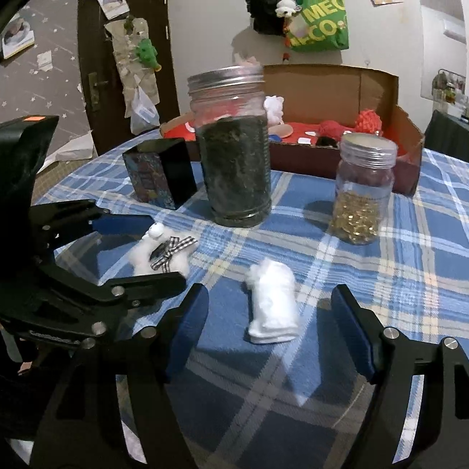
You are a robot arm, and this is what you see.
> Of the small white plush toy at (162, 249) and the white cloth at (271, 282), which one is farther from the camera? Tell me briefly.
The small white plush toy.
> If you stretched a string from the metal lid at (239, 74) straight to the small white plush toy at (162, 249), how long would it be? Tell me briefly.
133 mm
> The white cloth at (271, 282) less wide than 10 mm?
no
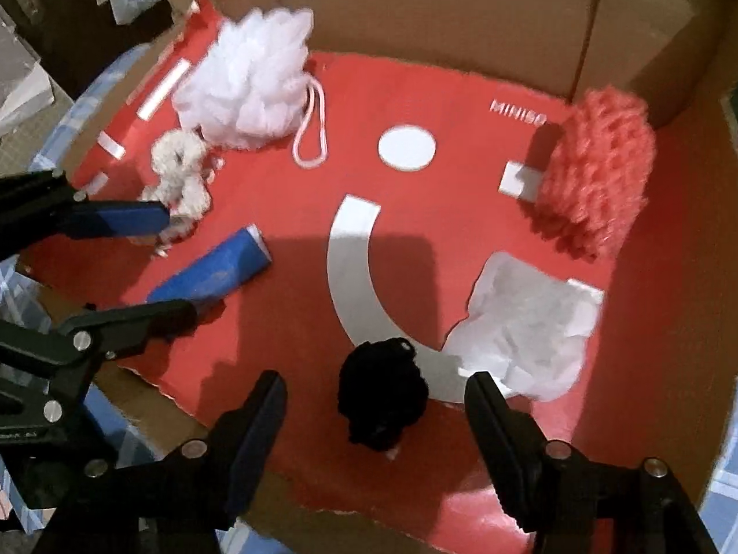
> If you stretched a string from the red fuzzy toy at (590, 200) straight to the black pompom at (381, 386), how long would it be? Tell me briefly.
111 mm
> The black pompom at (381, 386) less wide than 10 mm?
no
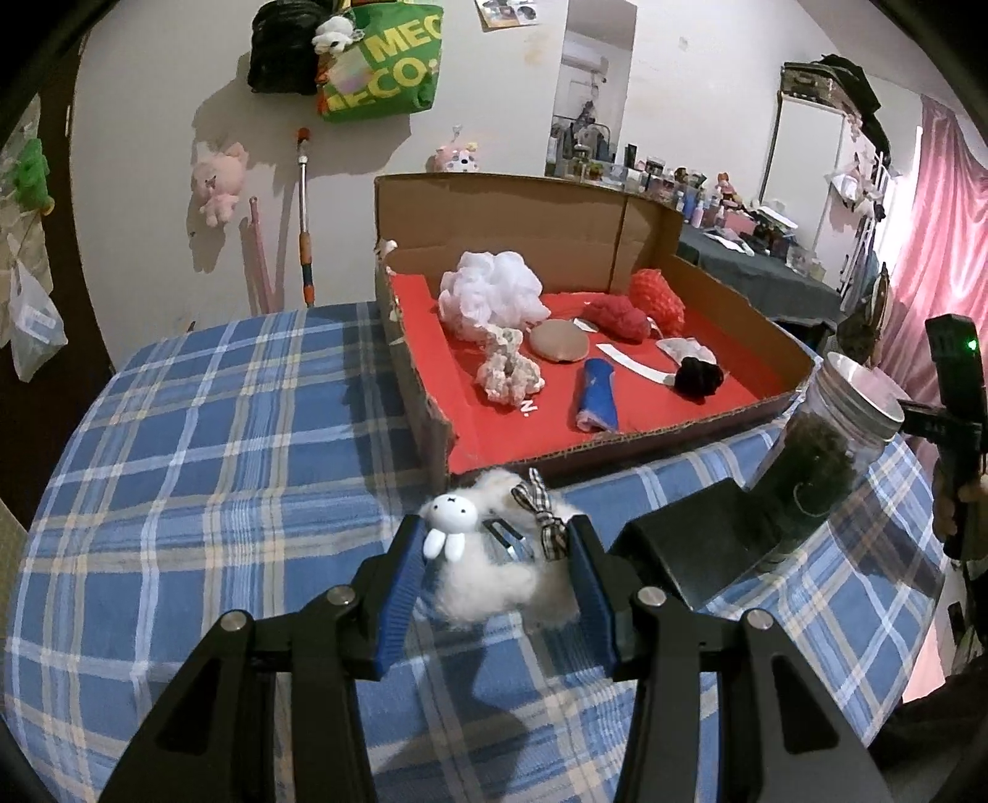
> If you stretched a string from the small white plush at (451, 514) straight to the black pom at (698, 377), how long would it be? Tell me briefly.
265 mm
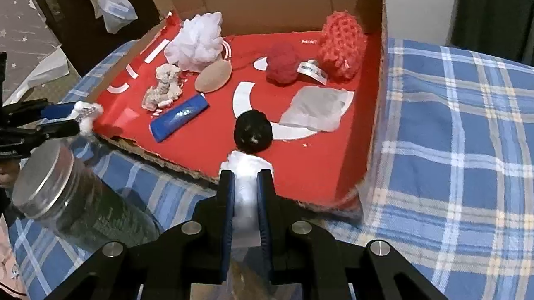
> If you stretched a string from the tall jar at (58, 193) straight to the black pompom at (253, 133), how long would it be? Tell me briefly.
157 mm
